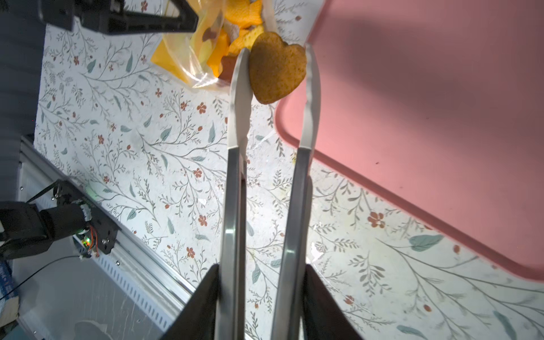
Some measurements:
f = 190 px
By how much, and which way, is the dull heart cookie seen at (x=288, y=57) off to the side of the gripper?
1.4 centimetres right.
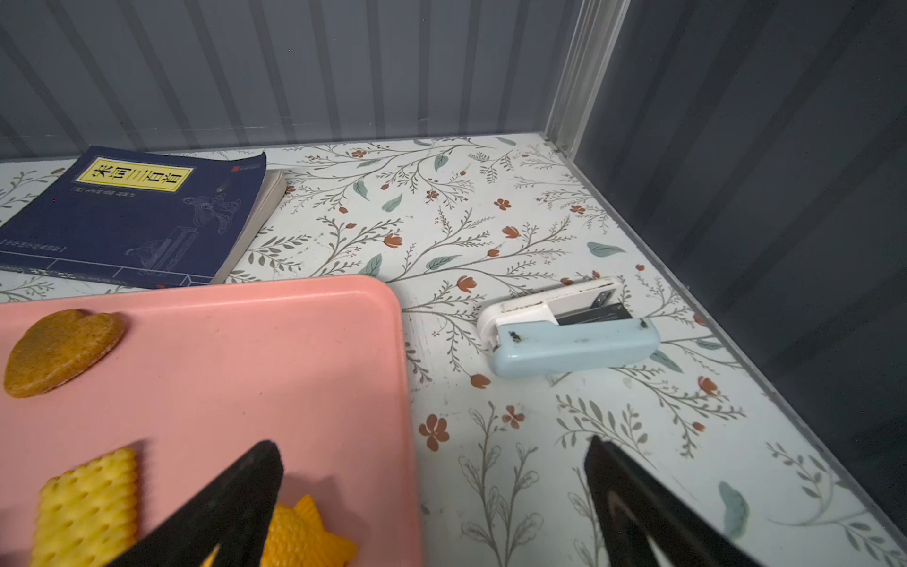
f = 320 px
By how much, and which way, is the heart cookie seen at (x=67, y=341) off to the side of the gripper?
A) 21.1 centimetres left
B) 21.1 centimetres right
A
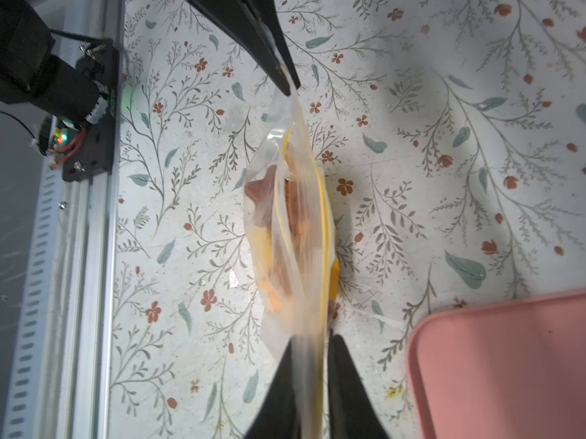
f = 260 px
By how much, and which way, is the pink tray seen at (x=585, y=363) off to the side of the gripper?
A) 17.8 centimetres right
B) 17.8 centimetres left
A
